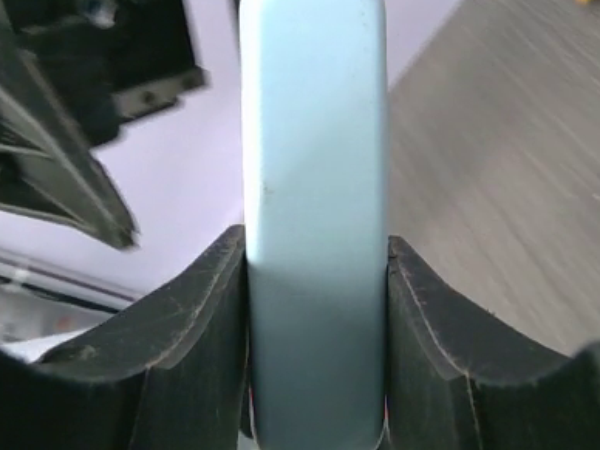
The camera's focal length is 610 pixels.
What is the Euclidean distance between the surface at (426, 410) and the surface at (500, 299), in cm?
About 33.8 centimetres.
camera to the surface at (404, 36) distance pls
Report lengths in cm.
About 63.1 centimetres.
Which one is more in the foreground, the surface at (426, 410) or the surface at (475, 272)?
The surface at (426, 410).
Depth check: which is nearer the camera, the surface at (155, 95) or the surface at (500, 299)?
The surface at (155, 95).
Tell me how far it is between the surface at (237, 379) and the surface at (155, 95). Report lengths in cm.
About 16.4 centimetres.
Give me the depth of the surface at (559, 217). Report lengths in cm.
About 38.4 centimetres.
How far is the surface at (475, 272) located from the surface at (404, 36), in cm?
About 31.2 centimetres.
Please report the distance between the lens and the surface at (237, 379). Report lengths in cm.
About 12.4 centimetres.
